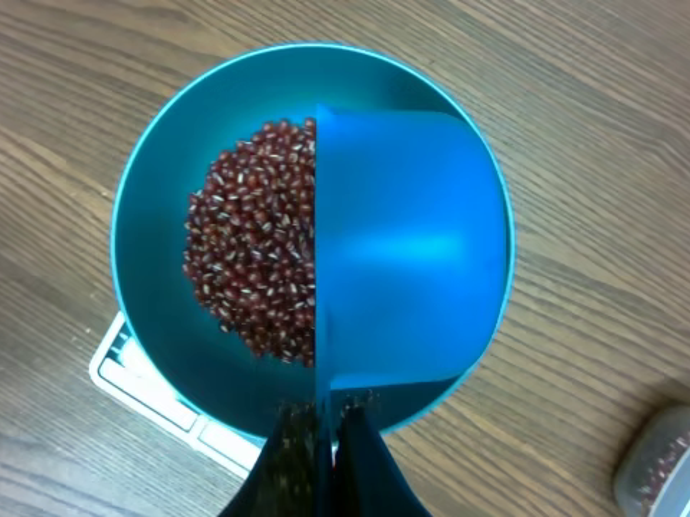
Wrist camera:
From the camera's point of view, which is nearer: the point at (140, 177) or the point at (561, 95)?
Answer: The point at (140, 177)
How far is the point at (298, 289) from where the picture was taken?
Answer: 9.3 inches
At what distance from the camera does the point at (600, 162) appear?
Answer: 11.5 inches
